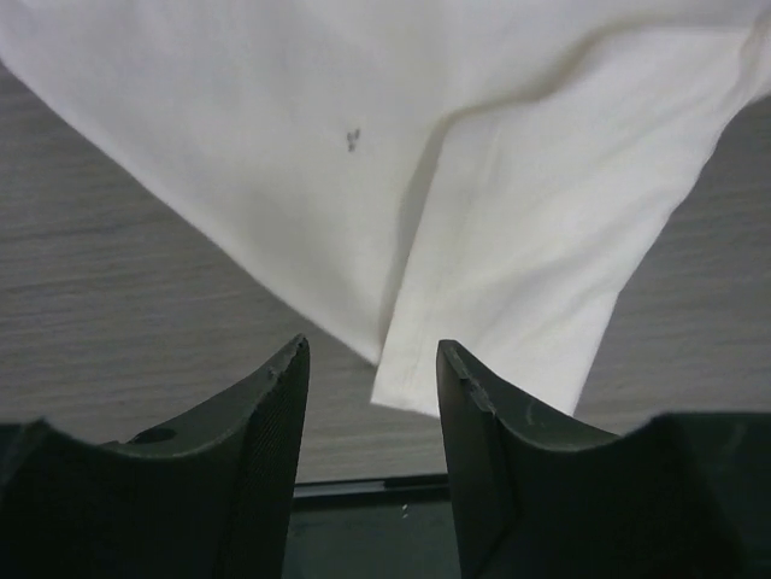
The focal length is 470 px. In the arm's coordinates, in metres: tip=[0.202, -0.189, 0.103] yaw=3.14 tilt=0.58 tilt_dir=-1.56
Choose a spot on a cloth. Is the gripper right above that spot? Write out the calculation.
Cloth: pixel (427, 169)
Going straight down, the gripper lands at: (379, 276)
Offset right in the picture ~ 0.022 m
Offset up in the picture ~ 0.052 m
Picture right, in the arm's axes = (cos(yaw), sin(yaw)) = (cos(3.14), sin(3.14)) = (-1.000, 0.002)
Picture up, in the arm's axes = (-sin(yaw), cos(yaw)) = (-0.002, -1.000)
Move = offset right * picture right + offset up * picture up = 0.022 * (-1.000, 0.002) + 0.052 * (-0.002, -1.000) = (-0.022, -0.052) m
New position = tip + move = (0.202, -0.189) + (-0.022, -0.052) = (0.180, -0.241) m
Length of the move = sqrt((-0.022)**2 + (-0.052)**2) = 0.056 m
Lined up (within 0.02 m)? 0.056 >= 0.02, so no
